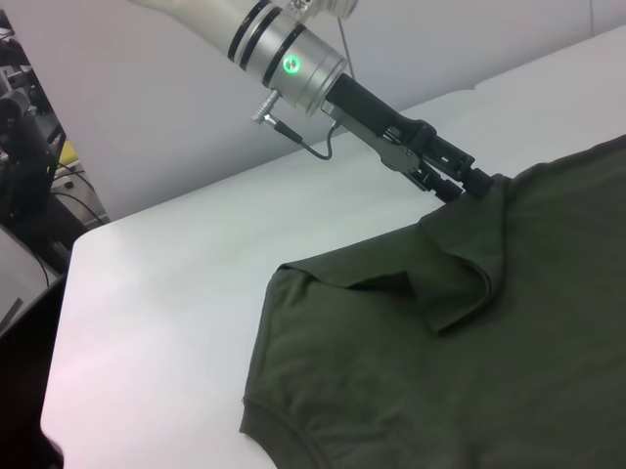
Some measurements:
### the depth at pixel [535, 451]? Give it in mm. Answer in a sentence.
Pixel [535, 451] lies at roughly 308 mm from the camera.

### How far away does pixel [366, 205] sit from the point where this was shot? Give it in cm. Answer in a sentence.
The distance from the camera to pixel [366, 205] is 62.1 cm.

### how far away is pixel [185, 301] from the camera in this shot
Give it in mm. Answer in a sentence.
Pixel [185, 301] has a depth from the camera of 558 mm.

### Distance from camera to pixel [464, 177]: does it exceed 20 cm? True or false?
True.

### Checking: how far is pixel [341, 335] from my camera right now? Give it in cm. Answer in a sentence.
Pixel [341, 335] has a depth from the camera of 43.6 cm.

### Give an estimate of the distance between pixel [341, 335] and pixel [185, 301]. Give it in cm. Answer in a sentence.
The 3D distance between pixel [341, 335] and pixel [185, 301] comes to 18.8 cm.

